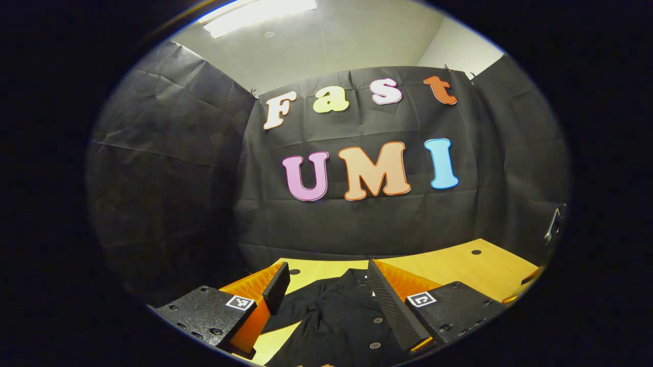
**Question:** How far does the camera sit from the point at x=380, y=112? Reply in plain English.
**Answer:** The depth is 760mm.

**Question:** Any idea how far the point at x=275, y=104 is from the point at x=406, y=216? Reply in plain English.
**Answer:** Approximately 1220mm.

**Question:** closest to cam between the point at x=406, y=216 and the point at x=365, y=304? Reply in plain English.
**Answer:** The point at x=365, y=304 is the nearer one.

**Question:** Estimate depth: the point at x=189, y=173. Reply in plain English.
**Answer:** 574mm or so.

**Question:** Which is the closer of the two, the point at x=438, y=138 or the point at x=275, y=104? Reply in plain English.
**Answer:** Closer: the point at x=438, y=138

**Question:** Roughly how far is the point at x=438, y=138 from the point at x=380, y=112 in the actual scene? Reply in plain English.
**Answer:** Roughly 351mm in a straight line.

